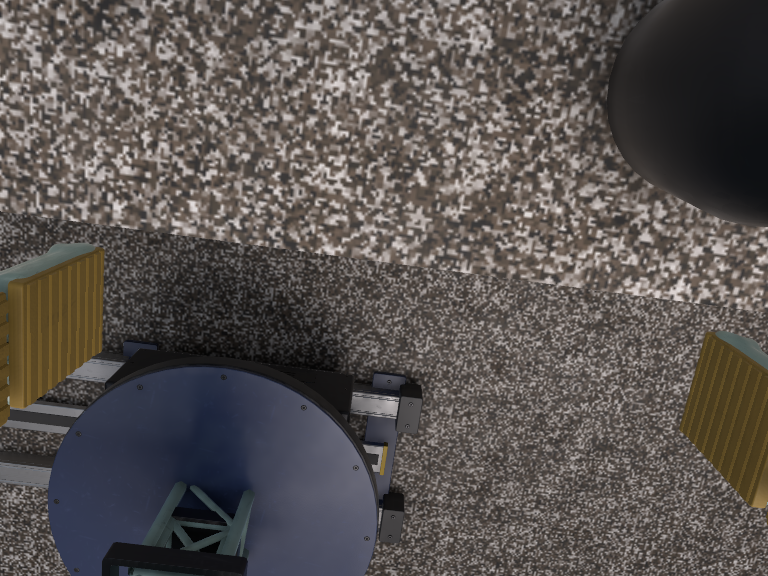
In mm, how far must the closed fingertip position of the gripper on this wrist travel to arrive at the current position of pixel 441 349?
1004

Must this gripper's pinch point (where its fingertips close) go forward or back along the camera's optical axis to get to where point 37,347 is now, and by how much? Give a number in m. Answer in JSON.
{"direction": "back", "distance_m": 0.036}

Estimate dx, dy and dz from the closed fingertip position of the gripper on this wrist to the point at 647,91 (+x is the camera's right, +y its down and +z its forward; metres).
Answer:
(0.094, -0.089, 0.050)

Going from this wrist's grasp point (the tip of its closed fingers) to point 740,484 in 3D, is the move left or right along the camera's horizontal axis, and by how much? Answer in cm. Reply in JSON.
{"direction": "right", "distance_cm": 8.6}

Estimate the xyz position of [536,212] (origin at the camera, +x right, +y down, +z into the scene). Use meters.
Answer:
(0.074, -0.037, 0.324)

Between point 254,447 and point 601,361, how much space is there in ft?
2.076

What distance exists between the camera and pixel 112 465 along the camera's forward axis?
0.968 metres

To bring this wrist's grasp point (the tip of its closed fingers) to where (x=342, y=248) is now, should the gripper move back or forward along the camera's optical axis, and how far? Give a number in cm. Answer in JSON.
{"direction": "forward", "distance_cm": 13.0}

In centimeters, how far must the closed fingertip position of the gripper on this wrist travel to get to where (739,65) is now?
13.2

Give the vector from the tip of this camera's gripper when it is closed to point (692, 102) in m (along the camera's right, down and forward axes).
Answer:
(0.098, -0.077, 0.022)

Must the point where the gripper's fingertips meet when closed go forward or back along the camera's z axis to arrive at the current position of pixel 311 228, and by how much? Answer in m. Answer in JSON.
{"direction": "forward", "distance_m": 0.127}

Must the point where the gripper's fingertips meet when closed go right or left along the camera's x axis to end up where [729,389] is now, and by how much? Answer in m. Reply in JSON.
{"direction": "right", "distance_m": 0.088}

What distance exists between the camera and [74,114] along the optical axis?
0.313 metres

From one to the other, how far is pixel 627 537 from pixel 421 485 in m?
0.417

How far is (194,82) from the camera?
1.014ft

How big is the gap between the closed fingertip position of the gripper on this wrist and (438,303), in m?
0.976

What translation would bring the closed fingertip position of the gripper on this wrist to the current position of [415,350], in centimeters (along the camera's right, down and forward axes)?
(5.2, 9.7, 99.6)

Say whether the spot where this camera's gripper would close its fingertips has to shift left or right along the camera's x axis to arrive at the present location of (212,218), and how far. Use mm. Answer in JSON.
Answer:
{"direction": "left", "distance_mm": 88}

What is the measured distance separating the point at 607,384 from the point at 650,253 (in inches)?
37.11

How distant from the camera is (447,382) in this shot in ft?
3.974
